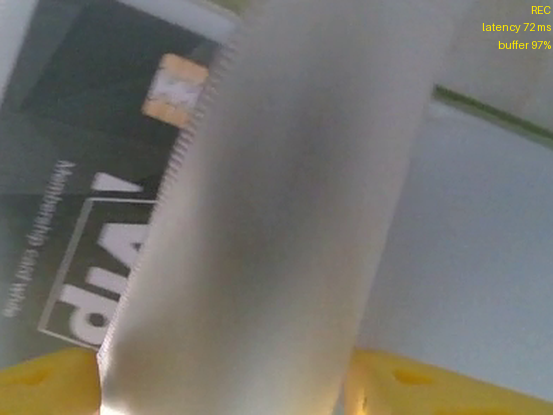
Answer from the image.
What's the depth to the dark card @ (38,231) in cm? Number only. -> 9.2
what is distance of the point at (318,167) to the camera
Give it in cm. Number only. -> 9.5
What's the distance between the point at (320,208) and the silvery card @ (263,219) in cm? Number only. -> 1.0
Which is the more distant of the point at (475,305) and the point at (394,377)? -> point at (475,305)
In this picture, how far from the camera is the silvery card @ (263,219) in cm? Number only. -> 9.4
